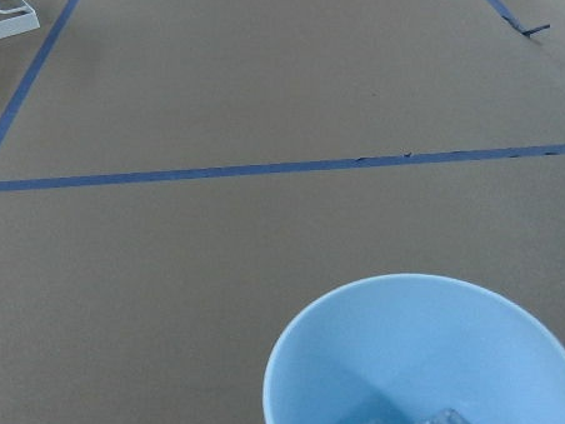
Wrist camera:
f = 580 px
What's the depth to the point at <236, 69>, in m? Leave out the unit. 0.462
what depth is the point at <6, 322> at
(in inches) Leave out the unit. 10.8
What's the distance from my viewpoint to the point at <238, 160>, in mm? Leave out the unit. 366
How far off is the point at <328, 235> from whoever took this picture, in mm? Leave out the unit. 309
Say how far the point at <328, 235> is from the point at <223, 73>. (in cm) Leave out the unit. 20.3
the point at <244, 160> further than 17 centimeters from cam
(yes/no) yes
